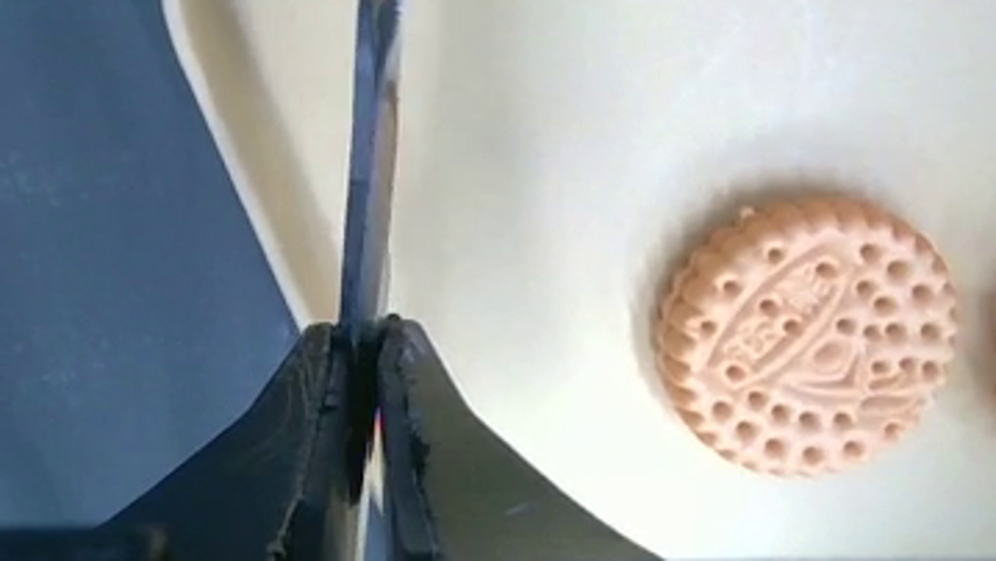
What depth would a depth sensor at the camera report for the thin metal utensil at (375, 15) in cm?
16.9 centimetres
What depth would a depth sensor at the camera report for the small orange cookie at (805, 334) in cm?
17.9 centimetres
The small orange cookie at (805, 334): how wide in cm?
4.9 centimetres
